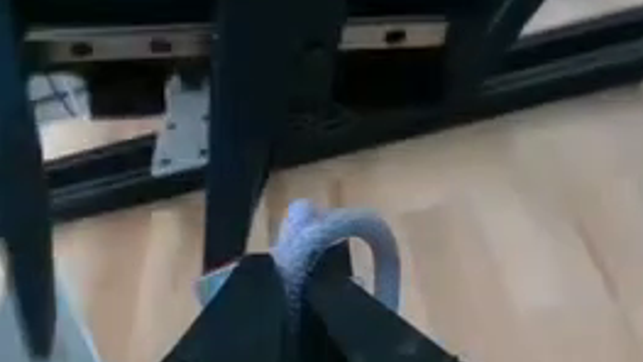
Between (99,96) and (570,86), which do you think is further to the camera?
(570,86)

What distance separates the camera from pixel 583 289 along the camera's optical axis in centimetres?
44.2

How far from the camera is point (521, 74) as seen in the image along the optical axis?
60.5 cm

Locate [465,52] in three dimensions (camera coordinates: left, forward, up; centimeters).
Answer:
(-3.6, 20.6, 3.3)

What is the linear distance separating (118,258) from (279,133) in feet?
1.345

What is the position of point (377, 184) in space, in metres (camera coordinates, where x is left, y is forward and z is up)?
(-0.036, 0.558, -0.002)

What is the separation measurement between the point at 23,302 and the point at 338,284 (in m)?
0.087

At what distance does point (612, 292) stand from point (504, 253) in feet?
0.207

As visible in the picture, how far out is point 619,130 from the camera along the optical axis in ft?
1.796

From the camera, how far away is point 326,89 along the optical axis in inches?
7.53

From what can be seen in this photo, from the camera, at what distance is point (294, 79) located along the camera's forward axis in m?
0.189

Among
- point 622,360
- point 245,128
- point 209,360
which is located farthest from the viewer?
point 622,360

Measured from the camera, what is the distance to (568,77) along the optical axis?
0.590m

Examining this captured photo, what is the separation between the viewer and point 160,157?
616 millimetres

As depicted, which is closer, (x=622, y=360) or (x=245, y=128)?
(x=245, y=128)

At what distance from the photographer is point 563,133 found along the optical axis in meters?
0.558

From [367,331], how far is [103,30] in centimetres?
13.3

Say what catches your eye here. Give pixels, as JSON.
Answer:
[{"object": "coil", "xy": [299, 240]}]
